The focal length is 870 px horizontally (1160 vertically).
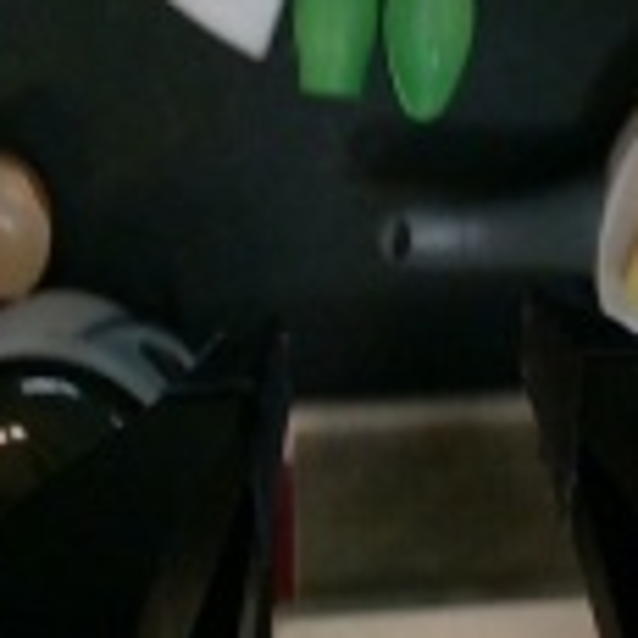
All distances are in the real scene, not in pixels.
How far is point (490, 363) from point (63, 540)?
32.0cm

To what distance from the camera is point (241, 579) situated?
120 mm

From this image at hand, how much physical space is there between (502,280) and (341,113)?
0.296ft

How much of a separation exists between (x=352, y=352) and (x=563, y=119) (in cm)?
11.7

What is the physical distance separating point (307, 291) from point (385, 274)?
34 mm

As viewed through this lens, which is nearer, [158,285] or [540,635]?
[540,635]

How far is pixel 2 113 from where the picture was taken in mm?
340

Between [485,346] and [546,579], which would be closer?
[546,579]

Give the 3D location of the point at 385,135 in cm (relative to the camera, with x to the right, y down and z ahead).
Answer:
(2.7, -5.6, 35.1)

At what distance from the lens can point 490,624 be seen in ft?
0.996

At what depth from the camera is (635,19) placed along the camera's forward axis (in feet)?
1.112

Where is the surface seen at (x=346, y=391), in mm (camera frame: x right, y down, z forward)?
(13, 24, 392)

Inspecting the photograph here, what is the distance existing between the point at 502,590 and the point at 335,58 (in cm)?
15.8

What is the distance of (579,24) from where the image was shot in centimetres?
33.9

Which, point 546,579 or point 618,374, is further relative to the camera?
point 546,579

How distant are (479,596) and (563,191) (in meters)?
0.121

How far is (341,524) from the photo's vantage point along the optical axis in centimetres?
34.3

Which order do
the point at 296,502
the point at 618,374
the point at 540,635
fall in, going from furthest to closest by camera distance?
the point at 296,502 > the point at 540,635 > the point at 618,374

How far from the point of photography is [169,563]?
0.084 meters

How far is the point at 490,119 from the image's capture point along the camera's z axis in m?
0.351

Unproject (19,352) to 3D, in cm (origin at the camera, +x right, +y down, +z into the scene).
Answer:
(-10.6, 0.9, 31.5)

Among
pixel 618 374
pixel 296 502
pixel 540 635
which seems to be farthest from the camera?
pixel 296 502

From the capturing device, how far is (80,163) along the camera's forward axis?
0.348 m
